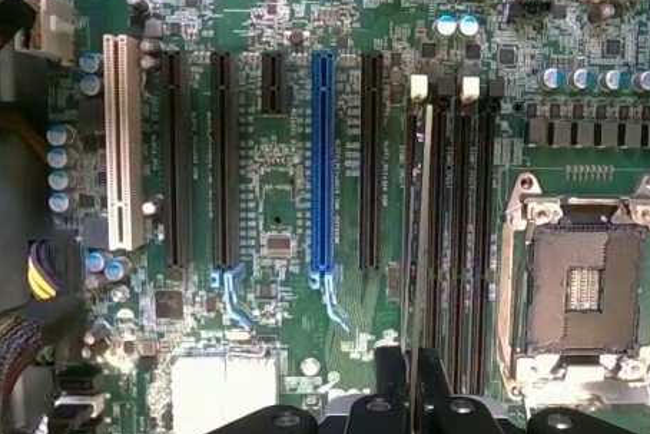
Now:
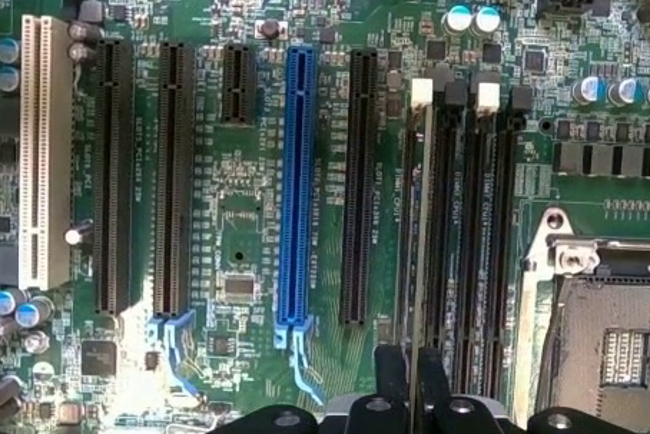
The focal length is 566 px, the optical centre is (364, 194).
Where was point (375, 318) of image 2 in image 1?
[387, 265]
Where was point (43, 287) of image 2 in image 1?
[128, 248]
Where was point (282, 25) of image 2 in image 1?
[306, 34]
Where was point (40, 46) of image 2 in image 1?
[118, 59]
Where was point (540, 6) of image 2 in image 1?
[510, 12]
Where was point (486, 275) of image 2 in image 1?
[473, 228]
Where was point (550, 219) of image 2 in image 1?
[523, 182]
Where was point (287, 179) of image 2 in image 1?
[315, 157]
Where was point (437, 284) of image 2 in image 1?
[435, 236]
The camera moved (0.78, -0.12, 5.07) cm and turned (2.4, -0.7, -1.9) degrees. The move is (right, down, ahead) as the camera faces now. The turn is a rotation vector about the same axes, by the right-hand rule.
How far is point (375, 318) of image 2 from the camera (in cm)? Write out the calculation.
In image 1: (387, 265)
Lens distortion: small
Without the rotation = (387, 265) rotated by (-2.4, 0.7, 1.9) degrees = (391, 290)
Disparity in y = 290 - 318 = -28 px
Pixels from centre = 290 - 194 = 96 px
Depth = (focal length · move down - pixels from centre · move ahead) / disparity = (566 · (-0.12) - 96 · 5.07) / (-28) = (-67.92 - 486.72) / (-28) = -554.64 / (-28) = 19.8 cm
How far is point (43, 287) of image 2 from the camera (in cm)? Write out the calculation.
In image 1: (128, 248)
Lens distortion: small
Without the rotation = (128, 248) rotated by (-2.4, 0.7, 1.9) degrees = (133, 264)
Disparity in x = 133 - 43 = 90 px
Pixels from centre = 133 - 364 = -231 px
Depth = (focal length · move right - pixels from centre · move ahead) / disparity = (566 · 0.78 - (-231) · 5.07) / 90 = (441.48 - (-1171.17)) / 90 = 1612.65 / 90 = 17.9 cm
